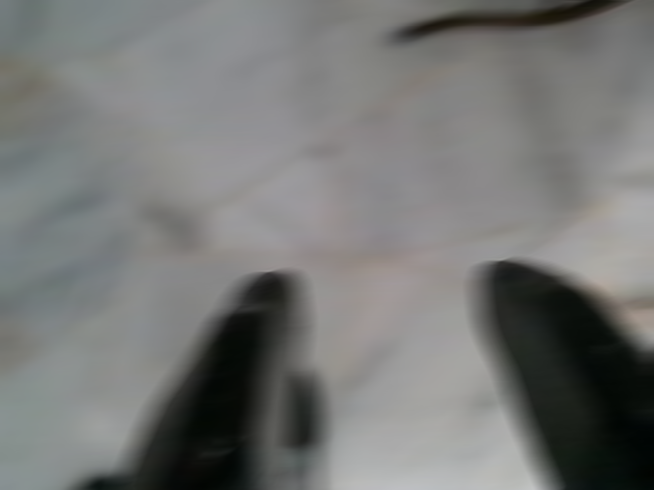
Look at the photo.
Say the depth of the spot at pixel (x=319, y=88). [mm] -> Approximately 819 millimetres.
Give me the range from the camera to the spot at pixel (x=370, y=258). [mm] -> Approximately 734 millimetres.
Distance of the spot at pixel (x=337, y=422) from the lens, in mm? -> Approximately 666 millimetres.
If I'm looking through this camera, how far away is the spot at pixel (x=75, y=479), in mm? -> Approximately 661 millimetres.
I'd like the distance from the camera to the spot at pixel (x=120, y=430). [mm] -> Approximately 671 millimetres.
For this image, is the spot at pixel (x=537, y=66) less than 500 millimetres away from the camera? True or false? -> False.
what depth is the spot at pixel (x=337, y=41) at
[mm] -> Approximately 831 millimetres.
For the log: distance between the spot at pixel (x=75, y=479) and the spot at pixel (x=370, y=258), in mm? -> Approximately 498 millimetres.
